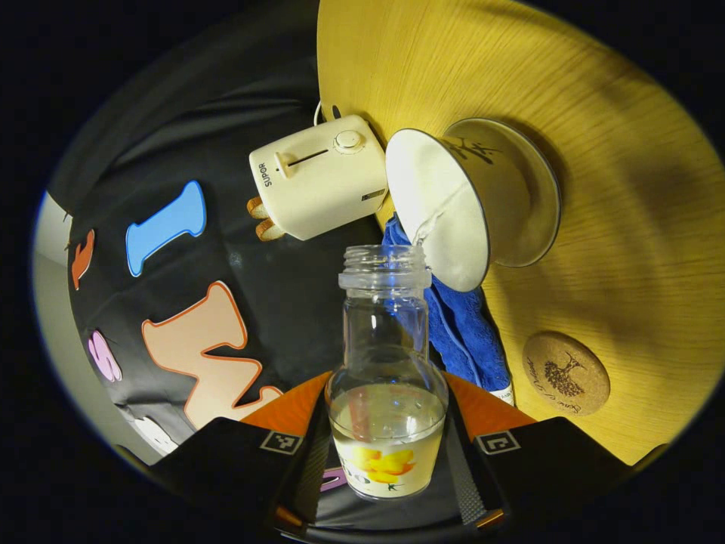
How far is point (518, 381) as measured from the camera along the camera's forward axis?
21.5 centimetres

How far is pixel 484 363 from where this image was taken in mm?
238

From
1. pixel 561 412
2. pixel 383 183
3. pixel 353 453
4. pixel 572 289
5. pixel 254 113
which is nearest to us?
pixel 353 453

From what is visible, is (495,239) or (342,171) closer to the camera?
(495,239)

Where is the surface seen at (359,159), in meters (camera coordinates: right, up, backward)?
(-0.007, 0.144, -0.245)

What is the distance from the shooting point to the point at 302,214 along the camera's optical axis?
27.2cm

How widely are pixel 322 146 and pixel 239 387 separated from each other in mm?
485

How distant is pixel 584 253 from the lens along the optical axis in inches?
3.46

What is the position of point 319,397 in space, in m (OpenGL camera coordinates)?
(-0.022, -0.067, -0.100)

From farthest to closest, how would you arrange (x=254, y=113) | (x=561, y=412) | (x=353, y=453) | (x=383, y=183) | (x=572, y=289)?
(x=254, y=113) → (x=383, y=183) → (x=561, y=412) → (x=572, y=289) → (x=353, y=453)

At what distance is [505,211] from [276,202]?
231mm

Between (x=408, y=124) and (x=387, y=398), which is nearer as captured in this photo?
(x=387, y=398)

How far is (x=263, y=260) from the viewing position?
435 mm

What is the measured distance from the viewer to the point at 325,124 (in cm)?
24.2

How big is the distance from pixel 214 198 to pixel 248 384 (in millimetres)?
436

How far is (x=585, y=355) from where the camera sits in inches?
3.98

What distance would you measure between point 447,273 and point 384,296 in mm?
53

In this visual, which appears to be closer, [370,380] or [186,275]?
[370,380]

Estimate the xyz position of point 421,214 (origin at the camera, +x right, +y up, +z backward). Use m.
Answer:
(0.032, 0.037, -0.128)

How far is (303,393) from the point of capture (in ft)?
0.334

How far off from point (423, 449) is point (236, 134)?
616mm

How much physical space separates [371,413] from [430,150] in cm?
12.4

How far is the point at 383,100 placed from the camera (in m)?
0.197
